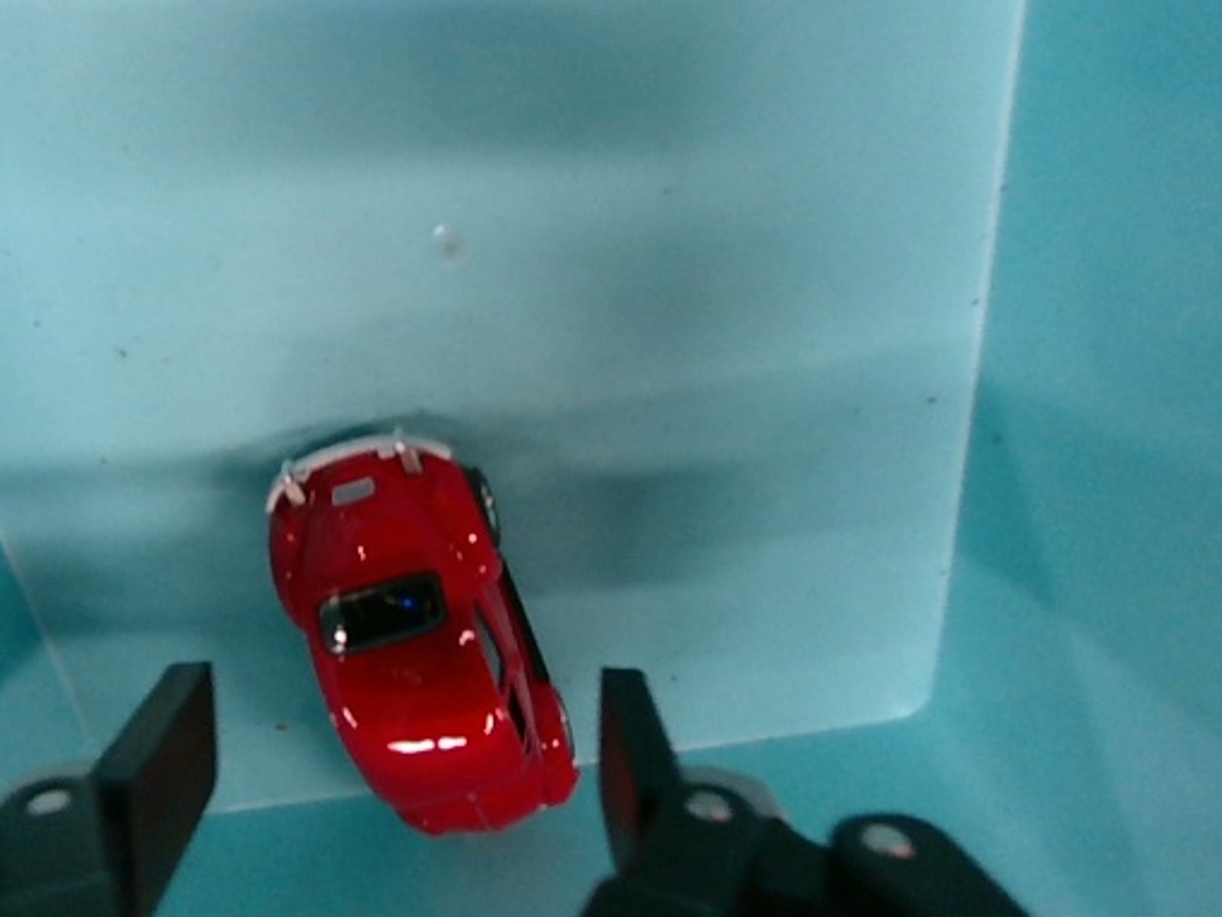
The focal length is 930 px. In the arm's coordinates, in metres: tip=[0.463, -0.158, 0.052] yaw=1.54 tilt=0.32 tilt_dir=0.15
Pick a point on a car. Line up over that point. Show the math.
Car: pixel (390, 576)
Where the gripper would land: (412, 642)
Offset right in the image ≈ -0.004 m
Offset up in the image ≈ 0.013 m
Image right, in the arm's axes = (cos(yaw), sin(yaw)) = (cos(1.54), sin(1.54)) = (0.031, 1.000)
Image up, in the arm's axes = (-sin(yaw), cos(yaw)) = (-1.000, 0.031)
Move = offset right × image right + offset up × image up = -0.004 × (0.031, 1.000) + 0.013 × (-1.000, 0.031) = (-0.013, -0.004) m
New position = tip + move = (0.463, -0.158) + (-0.013, -0.004) = (0.450, -0.162) m
Length of the move = √((-0.013)² + (-0.004)²) = 0.014 m
Lined up to begin with (within 0.02 m)? 0.014 < 0.02, so yes
